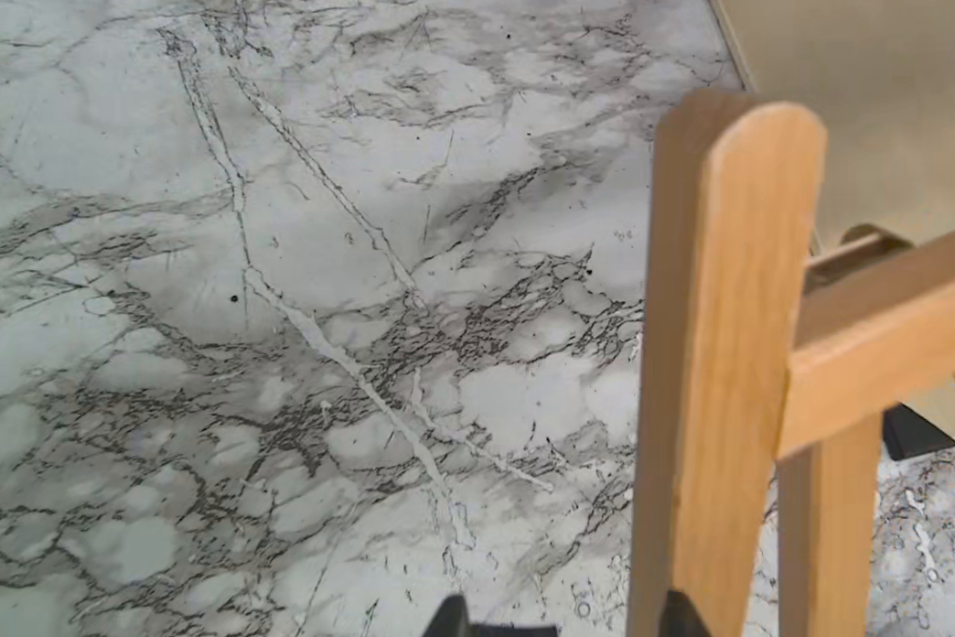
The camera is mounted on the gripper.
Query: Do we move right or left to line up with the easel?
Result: right
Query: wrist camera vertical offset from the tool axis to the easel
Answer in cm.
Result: up: 3.6
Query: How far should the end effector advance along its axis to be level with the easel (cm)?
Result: 1.1
